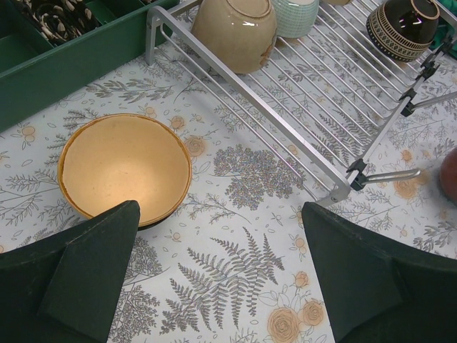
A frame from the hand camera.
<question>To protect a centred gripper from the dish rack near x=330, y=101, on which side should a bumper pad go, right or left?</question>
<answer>right</answer>
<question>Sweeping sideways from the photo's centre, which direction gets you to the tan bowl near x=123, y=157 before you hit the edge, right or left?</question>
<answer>left</answer>
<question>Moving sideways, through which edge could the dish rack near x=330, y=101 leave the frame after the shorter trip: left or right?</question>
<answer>right</answer>
